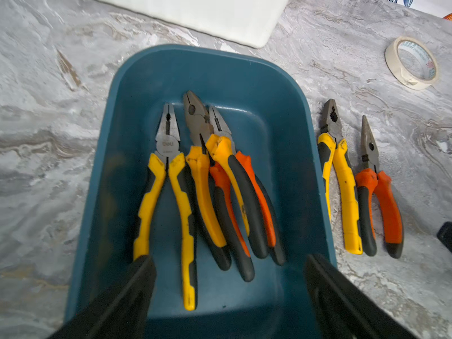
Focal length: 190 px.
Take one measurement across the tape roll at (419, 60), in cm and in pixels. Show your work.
Physical size: about 9.0 cm
Edges: (393, 42), (430, 84)
Apparent size = sqrt((430 - 393)^2 + (84 - 42)^2) = 56 px
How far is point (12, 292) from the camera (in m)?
0.140
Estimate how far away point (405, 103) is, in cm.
30.4
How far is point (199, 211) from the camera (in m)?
0.169
